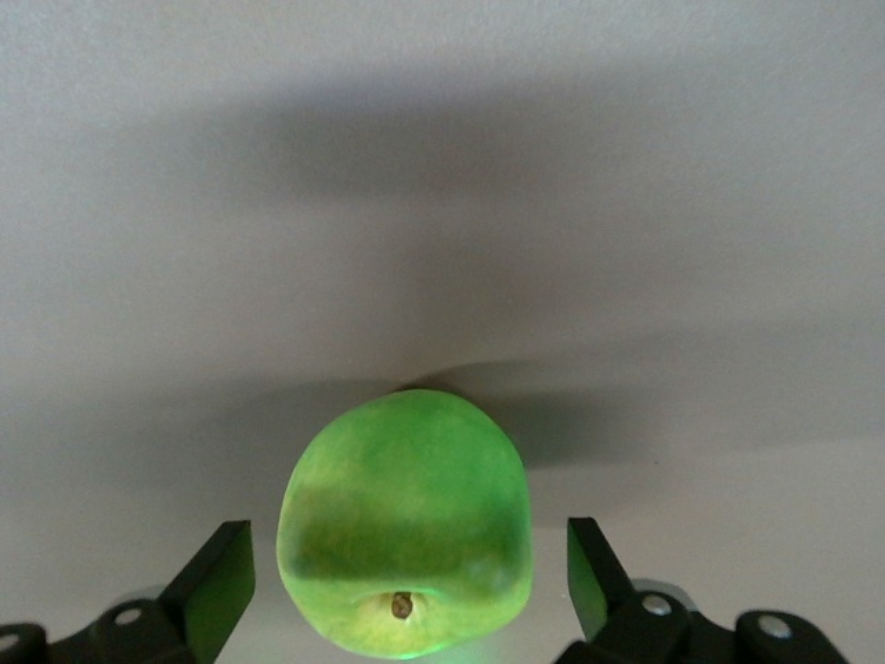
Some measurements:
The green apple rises 69 mm from the table.
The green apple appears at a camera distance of 140 mm.
